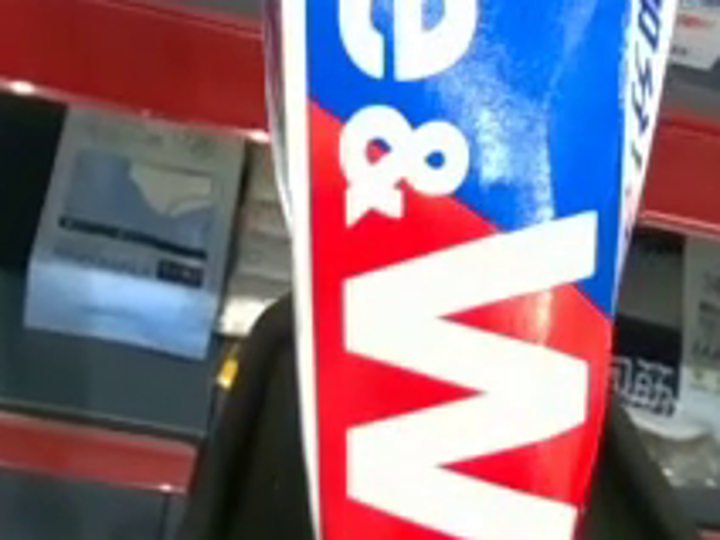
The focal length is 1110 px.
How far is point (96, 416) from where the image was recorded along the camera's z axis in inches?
26.99

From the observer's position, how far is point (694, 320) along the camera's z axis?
27.81 inches

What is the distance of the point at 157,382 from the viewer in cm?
70.3

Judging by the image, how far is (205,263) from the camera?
0.704 m

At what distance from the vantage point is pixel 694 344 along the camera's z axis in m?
0.698

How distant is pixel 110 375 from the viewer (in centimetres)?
69.7

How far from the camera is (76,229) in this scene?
68.9 centimetres
